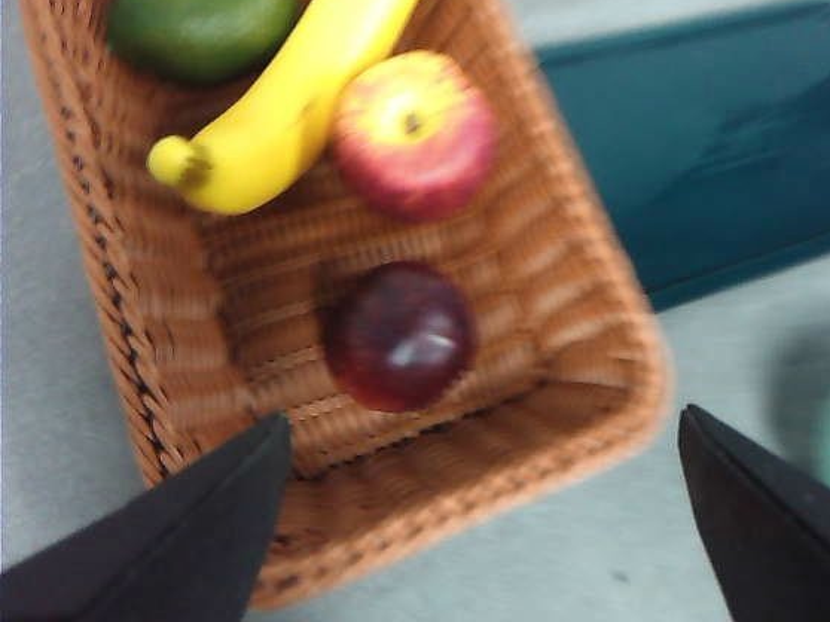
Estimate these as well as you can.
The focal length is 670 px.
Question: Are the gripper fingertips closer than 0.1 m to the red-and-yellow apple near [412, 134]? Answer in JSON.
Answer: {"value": false}

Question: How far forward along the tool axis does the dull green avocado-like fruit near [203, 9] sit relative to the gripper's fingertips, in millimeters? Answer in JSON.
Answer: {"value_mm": 201}

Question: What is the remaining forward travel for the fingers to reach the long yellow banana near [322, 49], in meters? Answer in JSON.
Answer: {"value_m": 0.206}

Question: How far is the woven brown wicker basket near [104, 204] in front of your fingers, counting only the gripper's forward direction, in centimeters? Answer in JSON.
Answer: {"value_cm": 13.7}

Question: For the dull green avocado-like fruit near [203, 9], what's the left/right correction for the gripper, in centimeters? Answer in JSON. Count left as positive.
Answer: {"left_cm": 12.1}

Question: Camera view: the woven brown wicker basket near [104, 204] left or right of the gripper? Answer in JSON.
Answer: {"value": "left"}

